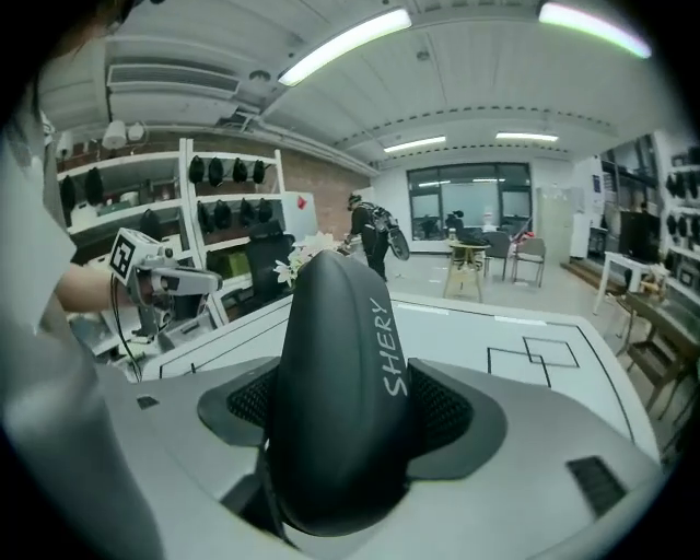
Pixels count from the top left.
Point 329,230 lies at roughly 339.3 centimetres from the camera.
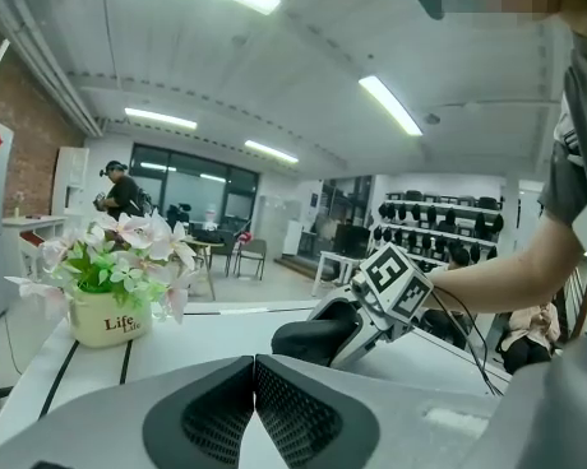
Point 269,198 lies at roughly 518.9 centimetres from the camera.
